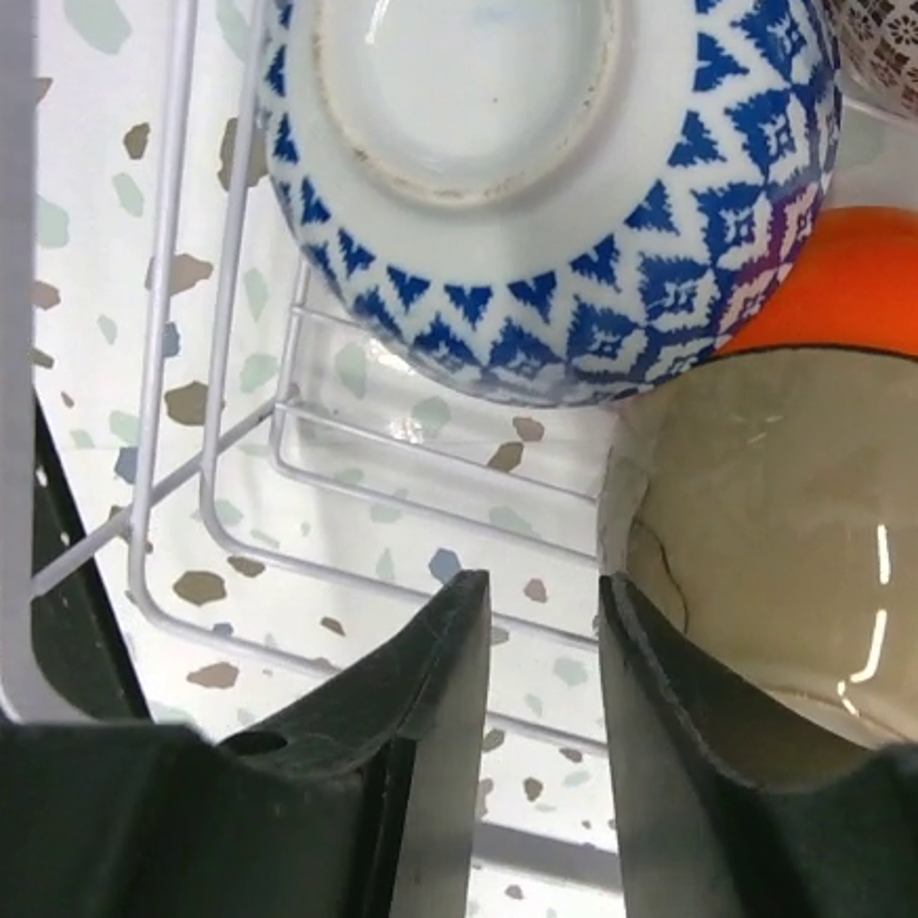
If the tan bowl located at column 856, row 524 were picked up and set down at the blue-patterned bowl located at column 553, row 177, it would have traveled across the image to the left.
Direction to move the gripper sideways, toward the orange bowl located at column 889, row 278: right.
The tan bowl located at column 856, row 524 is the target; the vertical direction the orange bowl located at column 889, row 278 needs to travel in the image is down.
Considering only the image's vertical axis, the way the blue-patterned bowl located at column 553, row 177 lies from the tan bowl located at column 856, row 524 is up.
